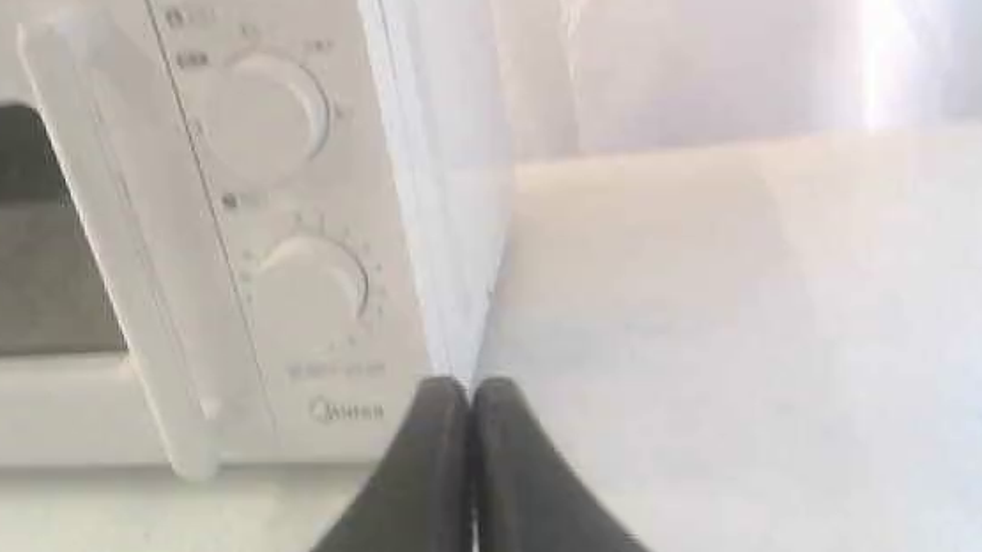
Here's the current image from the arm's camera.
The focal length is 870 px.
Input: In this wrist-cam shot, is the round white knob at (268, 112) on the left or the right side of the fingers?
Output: Left.
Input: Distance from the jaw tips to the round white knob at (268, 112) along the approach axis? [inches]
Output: Approximately 8.8 inches.
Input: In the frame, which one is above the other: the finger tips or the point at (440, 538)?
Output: The finger tips.
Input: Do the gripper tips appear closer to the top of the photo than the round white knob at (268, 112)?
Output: No.
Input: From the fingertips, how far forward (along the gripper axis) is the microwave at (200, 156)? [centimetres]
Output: Approximately 23.4 centimetres.
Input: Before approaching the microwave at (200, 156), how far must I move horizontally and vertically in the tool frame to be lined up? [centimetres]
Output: Left 9.9 centimetres; down 2.7 centimetres.
